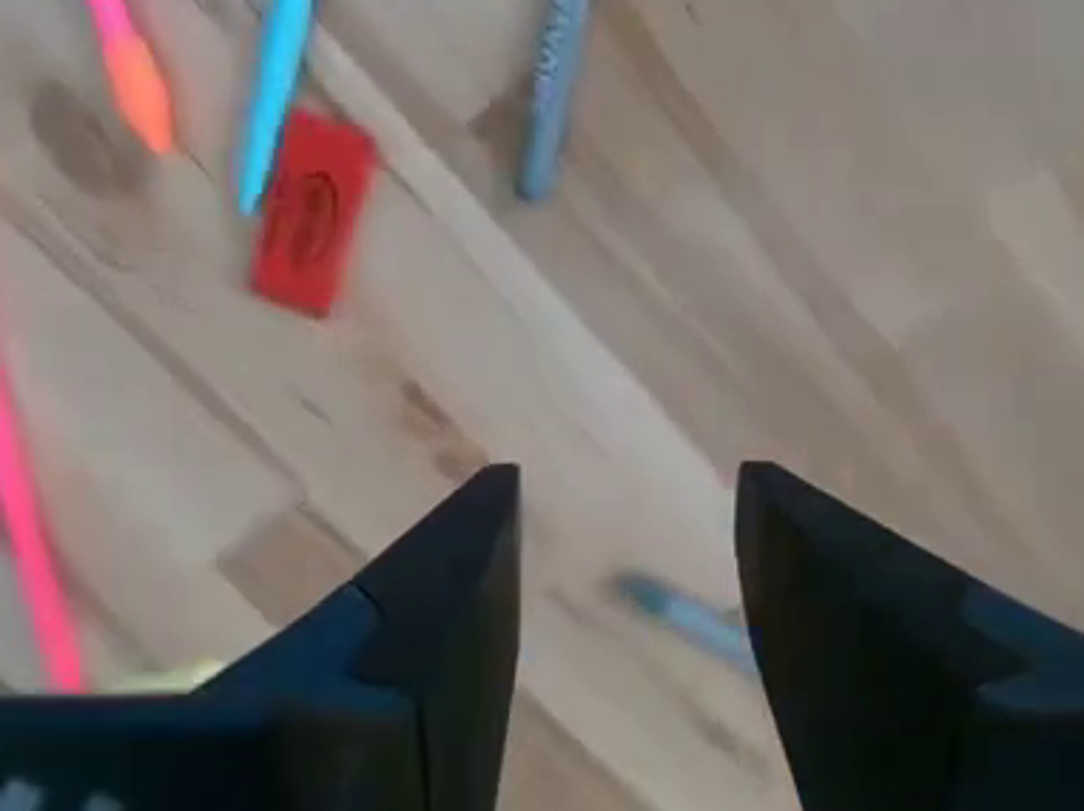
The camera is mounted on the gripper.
Width of the red eraser please. Give it in mm. 22 mm
What's the range from the camera to the grey crayon in mm? 200 mm
If you measured straight from the red eraser near (311, 206) to the cyan pen near (300, 1) with a ruler, what would you get in mm? 46 mm
The red eraser is how far from the camera in mm? 218 mm
Give the depth of the cyan pen relative to the camera. Give it in mm. 201 mm
